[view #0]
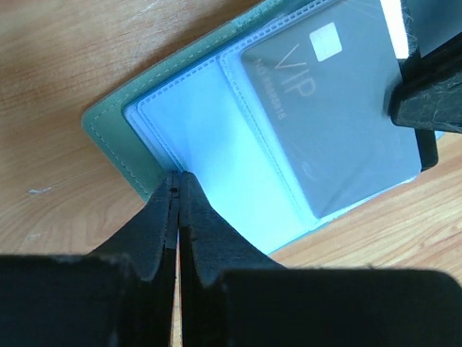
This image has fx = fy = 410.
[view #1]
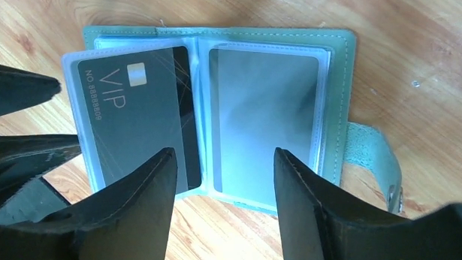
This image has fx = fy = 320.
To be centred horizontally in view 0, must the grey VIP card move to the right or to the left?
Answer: Left
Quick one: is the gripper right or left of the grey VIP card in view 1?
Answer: Right
